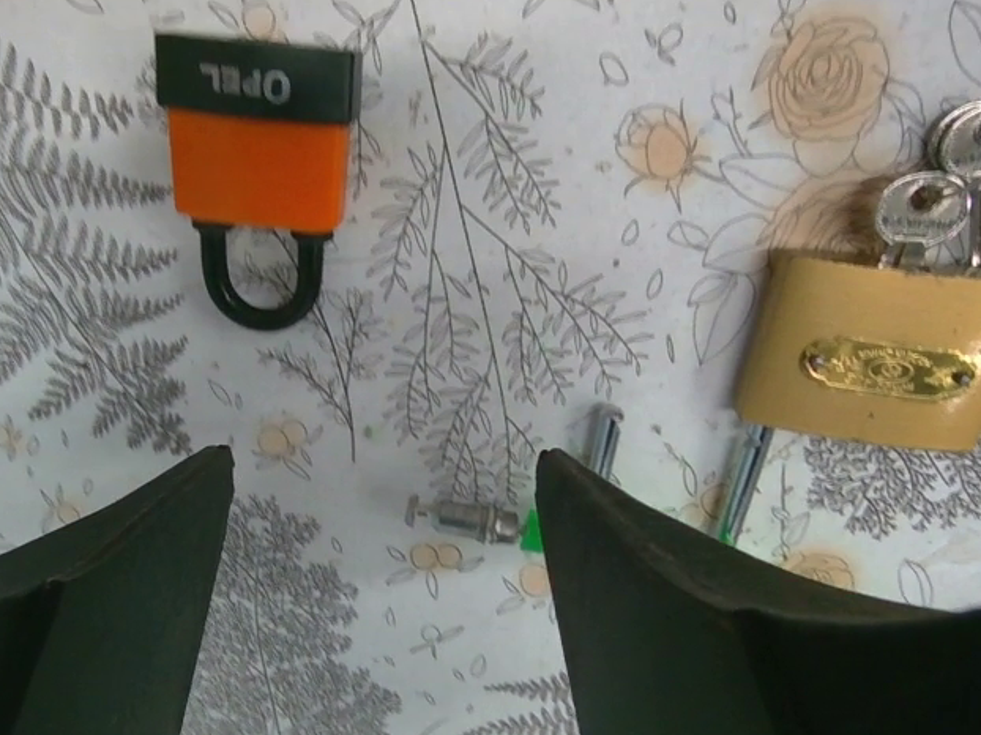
<question>Pushing the boxy brass padlock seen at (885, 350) rightward: does that bring it nearer the image centre?
[A] no [B] yes</question>
<answer>A</answer>
<question>If this photo were rotated 180 degrees, would the boxy brass padlock end up left of centre?
[A] yes [B] no</question>
<answer>A</answer>
